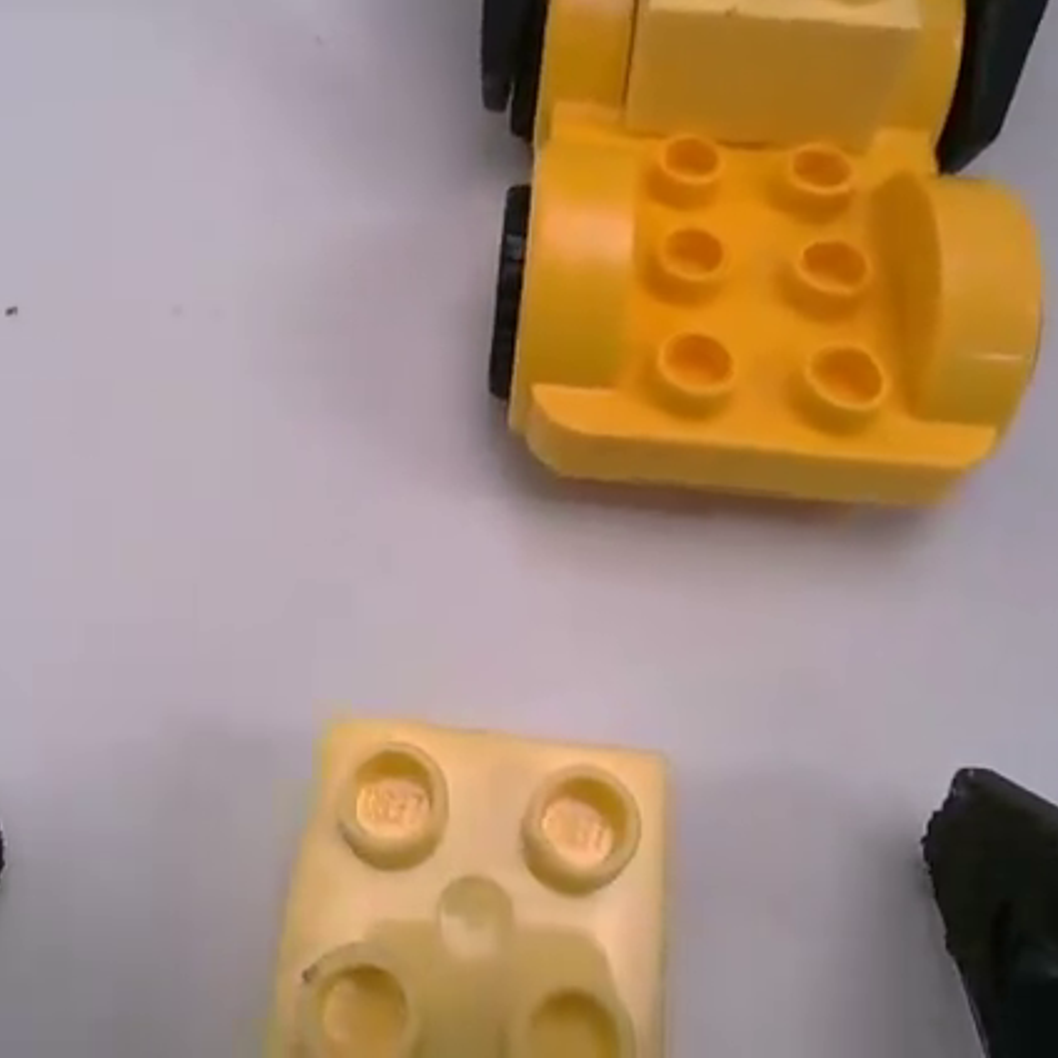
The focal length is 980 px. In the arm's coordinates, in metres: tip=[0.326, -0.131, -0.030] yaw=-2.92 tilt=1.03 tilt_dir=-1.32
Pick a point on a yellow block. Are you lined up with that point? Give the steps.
Yellow block: at (477, 877)
Where the gripper would land if lowered vertically: (458, 822)
Gap right in the picture ≈ 0.001 m
Gap up in the picture ≈ -0.007 m
Picture right, in the arm's axes = (cos(yaw), sin(yaw)) = (cos(-2.92), sin(-2.92)) = (-0.976, -0.220)
Picture up, in the arm's axes = (-sin(yaw), cos(yaw)) = (0.220, -0.976)
Move = gap right × picture right + gap up × picture up = 0.001 × (-0.976, -0.220) + (-0.007) × (0.220, -0.976) = (-0.003, 0.007) m
Target = tip + move = (0.326, -0.131) + (-0.003, 0.007) = (0.323, -0.124) m
Length of the move = √((-0.003)² + 0.007²) = 0.008 m
Lined up (within 0.02 m)? 0.008 < 0.02, so yes
